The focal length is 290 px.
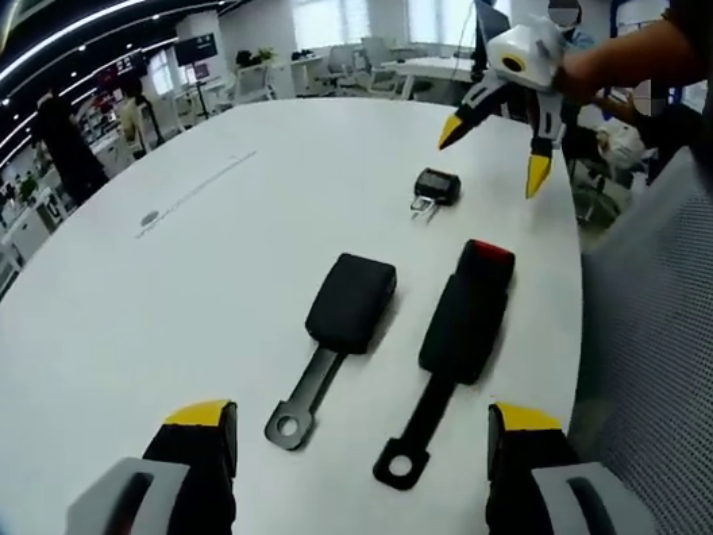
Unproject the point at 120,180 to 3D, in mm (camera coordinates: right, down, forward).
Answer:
(-625, -228, 543)

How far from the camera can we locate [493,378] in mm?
188

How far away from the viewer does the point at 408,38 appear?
3091mm

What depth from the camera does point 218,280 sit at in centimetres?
27.6

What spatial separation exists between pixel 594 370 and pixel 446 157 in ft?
1.202

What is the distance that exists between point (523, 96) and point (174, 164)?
2.209 feet

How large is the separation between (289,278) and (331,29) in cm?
472.9

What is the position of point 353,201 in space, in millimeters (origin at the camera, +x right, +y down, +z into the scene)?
(-4, -81, 347)

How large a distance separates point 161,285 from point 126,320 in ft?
0.204

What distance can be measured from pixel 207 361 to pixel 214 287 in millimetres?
85

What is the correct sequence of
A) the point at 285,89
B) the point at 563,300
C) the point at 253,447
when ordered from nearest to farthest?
the point at 253,447
the point at 563,300
the point at 285,89

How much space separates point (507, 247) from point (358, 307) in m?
0.179

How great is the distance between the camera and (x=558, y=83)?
0.205 m

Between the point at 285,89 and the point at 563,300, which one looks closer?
the point at 563,300

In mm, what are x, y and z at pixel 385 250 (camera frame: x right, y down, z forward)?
(29, -17, 286)

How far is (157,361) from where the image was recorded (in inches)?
8.36

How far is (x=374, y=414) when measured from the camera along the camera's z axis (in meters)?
0.180

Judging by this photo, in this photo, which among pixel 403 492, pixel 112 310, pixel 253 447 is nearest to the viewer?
pixel 403 492

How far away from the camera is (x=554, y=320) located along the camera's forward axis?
0.694 feet

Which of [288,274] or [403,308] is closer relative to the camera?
[403,308]

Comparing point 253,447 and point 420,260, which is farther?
point 420,260

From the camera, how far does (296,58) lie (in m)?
3.015

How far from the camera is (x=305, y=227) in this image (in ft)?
1.053
